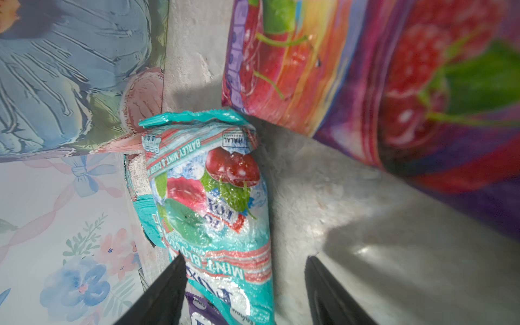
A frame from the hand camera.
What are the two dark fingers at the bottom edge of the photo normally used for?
They are normally used for gripping and picking up objects.
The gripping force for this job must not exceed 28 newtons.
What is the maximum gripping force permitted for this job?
The maximum permitted gripping force is 28 newtons.
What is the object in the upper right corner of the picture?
A shiny packet with berry pictures
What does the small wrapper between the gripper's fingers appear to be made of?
It appears to be made of thin, glossy plastic film.
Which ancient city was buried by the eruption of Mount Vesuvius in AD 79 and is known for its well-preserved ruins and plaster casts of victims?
Pompeii
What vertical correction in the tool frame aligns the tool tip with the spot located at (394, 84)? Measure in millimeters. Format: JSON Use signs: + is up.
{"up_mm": 83}
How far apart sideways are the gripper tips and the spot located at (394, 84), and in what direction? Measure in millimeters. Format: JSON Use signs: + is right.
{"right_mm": 40}
